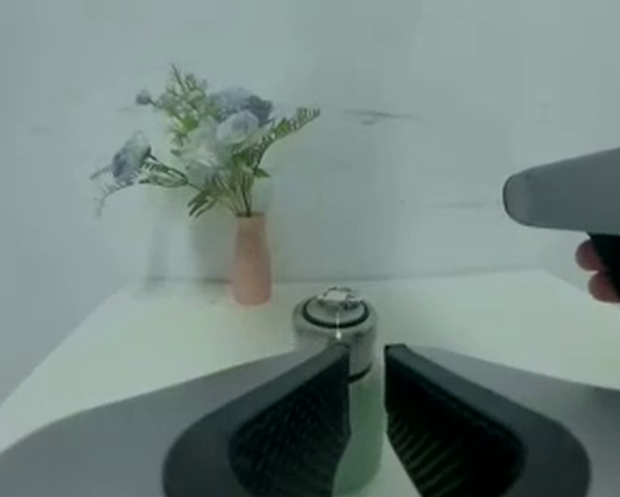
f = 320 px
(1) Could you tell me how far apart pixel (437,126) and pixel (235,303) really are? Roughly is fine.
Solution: 44 centimetres.
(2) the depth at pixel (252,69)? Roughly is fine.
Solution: 45 centimetres.
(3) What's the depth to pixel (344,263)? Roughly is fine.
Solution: 55 centimetres.
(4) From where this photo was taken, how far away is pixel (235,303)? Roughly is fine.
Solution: 48 centimetres.
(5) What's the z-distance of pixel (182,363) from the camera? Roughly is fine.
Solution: 35 centimetres.
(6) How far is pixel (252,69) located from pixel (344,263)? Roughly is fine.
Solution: 35 centimetres.
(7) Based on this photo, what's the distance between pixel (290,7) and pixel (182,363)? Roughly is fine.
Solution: 51 centimetres.
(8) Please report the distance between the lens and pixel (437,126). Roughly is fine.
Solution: 49 centimetres.
